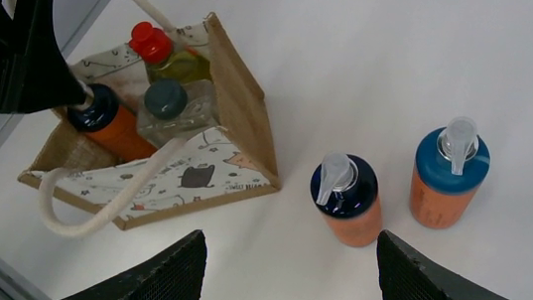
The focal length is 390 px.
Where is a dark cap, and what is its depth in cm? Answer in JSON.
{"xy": [168, 99], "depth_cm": 32.7}
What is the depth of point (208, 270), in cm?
46.0
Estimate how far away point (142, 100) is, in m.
0.36
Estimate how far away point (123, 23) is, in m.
0.64
